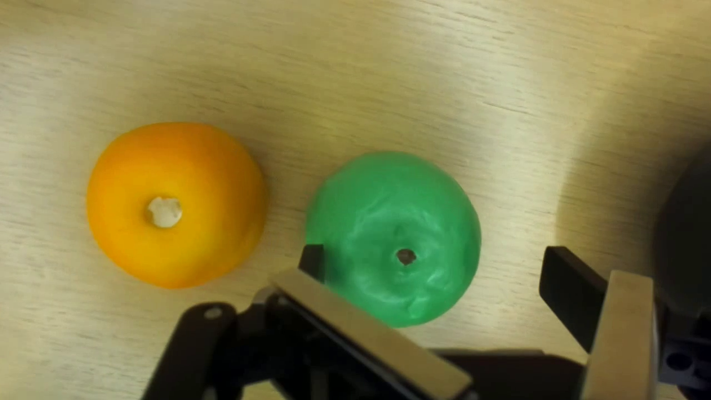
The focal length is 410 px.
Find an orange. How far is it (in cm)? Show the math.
Pixel: (175, 205)
Endpoints: (176, 123), (176, 287)
Apparent size = 287 - 123 = 164 px
True size: about 7.2 cm
Depth = focal length * true size / apparent size = 410 * 7.2 / 164 = 18.0 cm
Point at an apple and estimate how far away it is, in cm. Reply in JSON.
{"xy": [394, 222], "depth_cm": 15.6}
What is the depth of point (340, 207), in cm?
16.4
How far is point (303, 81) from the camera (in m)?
0.217
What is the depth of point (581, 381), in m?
0.078
